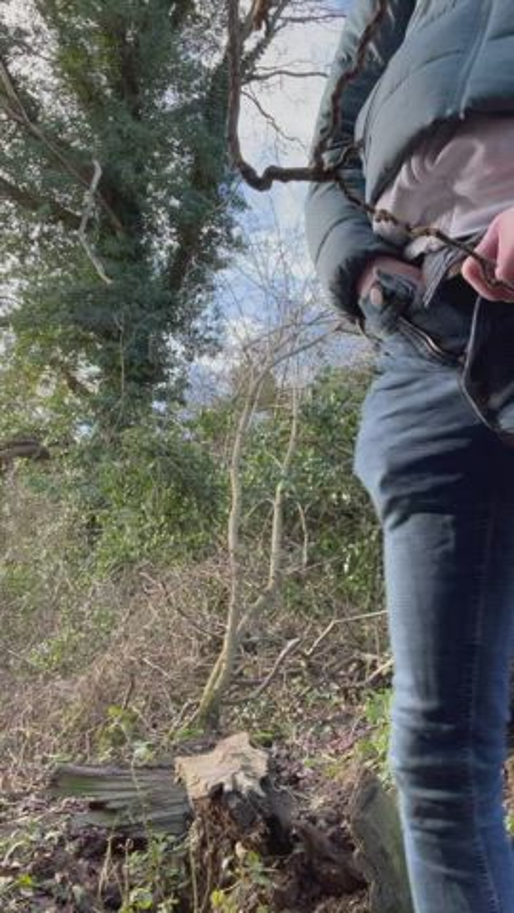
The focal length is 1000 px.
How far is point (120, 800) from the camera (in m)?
2.432
